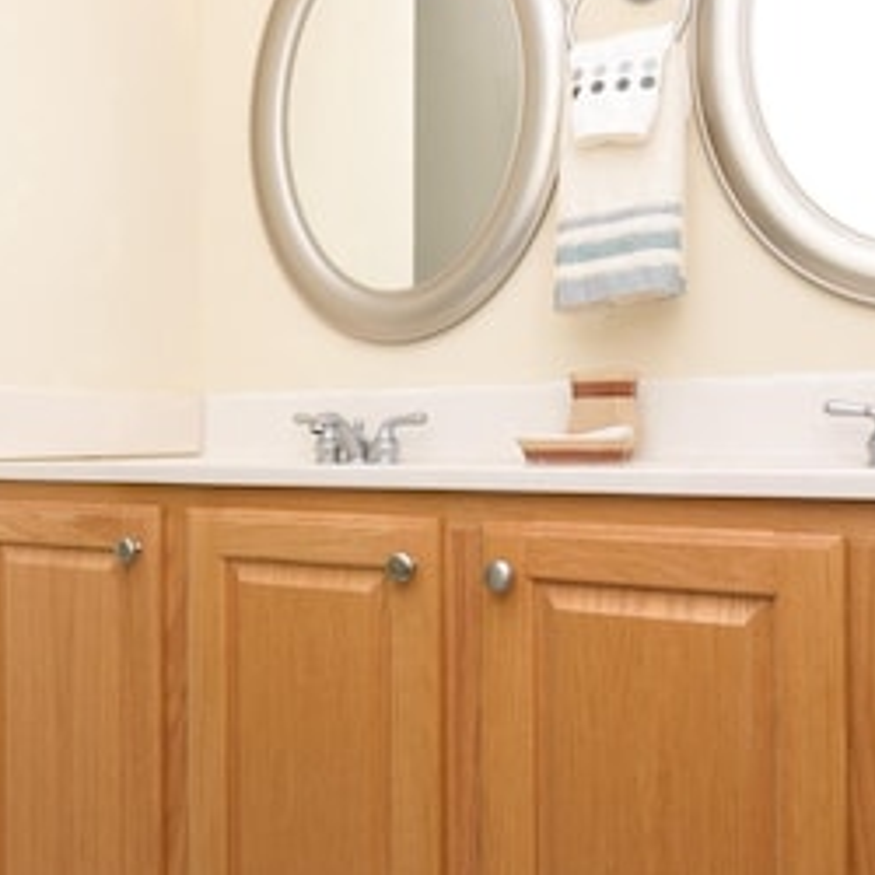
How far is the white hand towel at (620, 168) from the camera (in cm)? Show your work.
Endpoints: (622, 32), (619, 304)
Real size ≈ 37.2 cm
Apparent size = sqrt((622 - 619)^2 + (304 - 32)^2) = 272 px
Focal length ≈ 1070 px
Depth = focal length * real size / apparent size = 1070 * 37.2 / 272 = 146.3 cm
